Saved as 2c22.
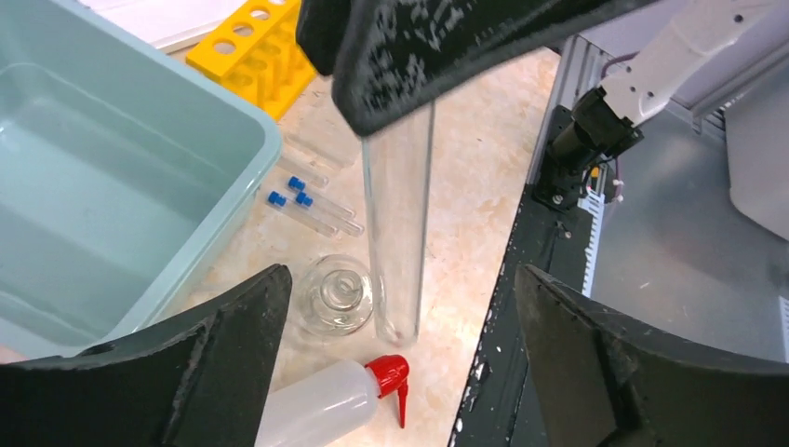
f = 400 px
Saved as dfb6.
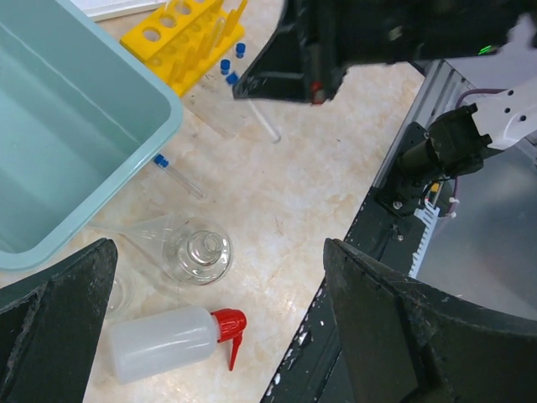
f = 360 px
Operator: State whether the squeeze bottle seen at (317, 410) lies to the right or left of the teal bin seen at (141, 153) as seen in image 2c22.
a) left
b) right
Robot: b
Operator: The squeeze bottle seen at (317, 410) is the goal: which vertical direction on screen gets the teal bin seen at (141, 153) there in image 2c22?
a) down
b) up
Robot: a
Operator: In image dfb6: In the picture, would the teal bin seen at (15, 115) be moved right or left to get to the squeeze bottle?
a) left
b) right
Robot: b
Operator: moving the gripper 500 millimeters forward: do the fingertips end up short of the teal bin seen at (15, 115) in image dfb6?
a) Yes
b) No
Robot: b
